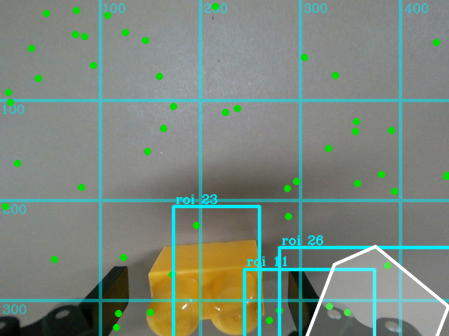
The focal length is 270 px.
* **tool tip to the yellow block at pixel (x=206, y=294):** 2.1cm
